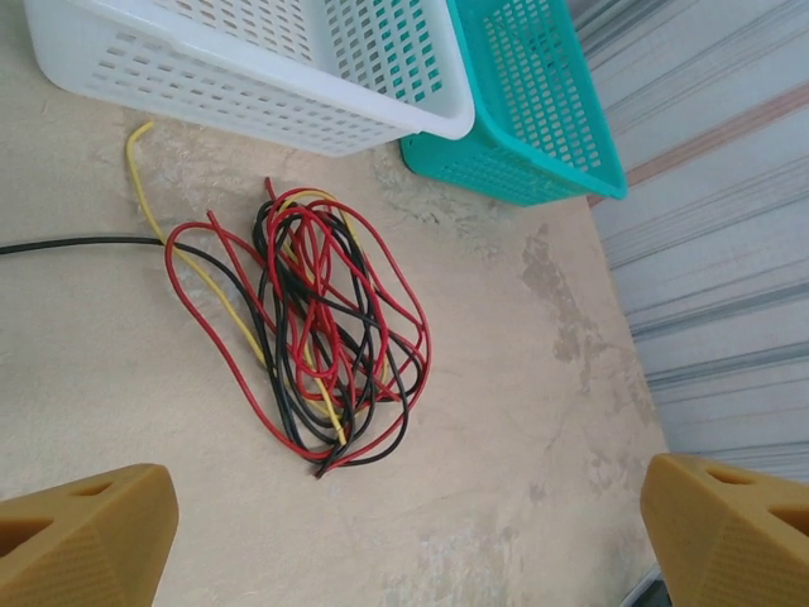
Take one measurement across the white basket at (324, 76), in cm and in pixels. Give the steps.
Actual size ≈ 24.1 cm
Edge pixels: (49, 78), (465, 78)
Apparent size = 465 − 49 = 416 px
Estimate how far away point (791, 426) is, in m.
0.605
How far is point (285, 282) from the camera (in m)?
0.289
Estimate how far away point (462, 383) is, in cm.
40.0
